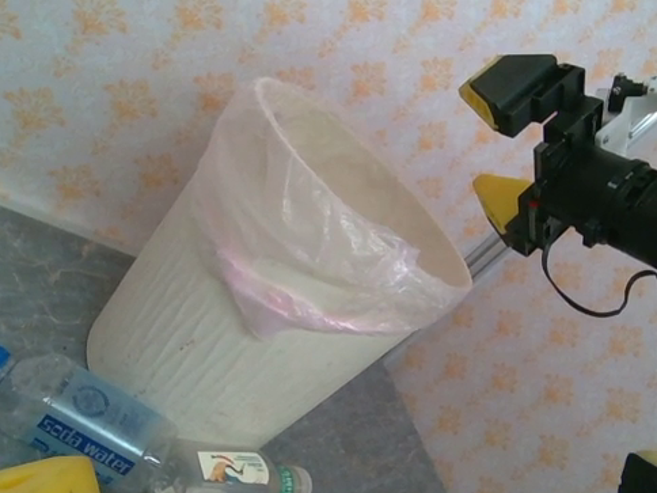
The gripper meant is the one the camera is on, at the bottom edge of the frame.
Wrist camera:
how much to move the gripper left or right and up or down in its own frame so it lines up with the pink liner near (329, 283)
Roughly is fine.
2 cm to the left, then 9 cm down
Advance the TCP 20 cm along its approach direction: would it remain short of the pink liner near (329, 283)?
yes
